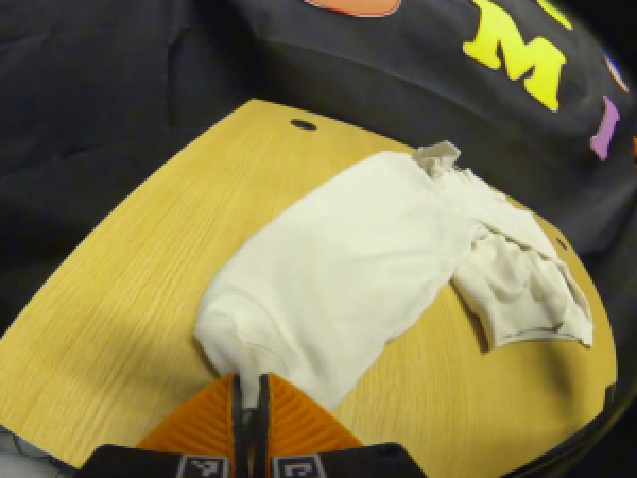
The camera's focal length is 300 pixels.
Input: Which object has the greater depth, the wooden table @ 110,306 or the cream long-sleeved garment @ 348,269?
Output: the cream long-sleeved garment
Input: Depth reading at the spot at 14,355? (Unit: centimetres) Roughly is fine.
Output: 8 cm
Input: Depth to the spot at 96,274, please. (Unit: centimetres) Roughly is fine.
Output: 15 cm
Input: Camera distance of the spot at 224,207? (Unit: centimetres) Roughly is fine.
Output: 24 cm
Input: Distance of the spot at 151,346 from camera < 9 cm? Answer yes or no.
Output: no
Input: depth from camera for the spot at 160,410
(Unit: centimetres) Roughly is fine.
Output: 11 cm
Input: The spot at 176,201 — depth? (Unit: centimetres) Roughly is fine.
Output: 23 cm
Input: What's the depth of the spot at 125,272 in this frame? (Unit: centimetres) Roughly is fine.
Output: 16 cm
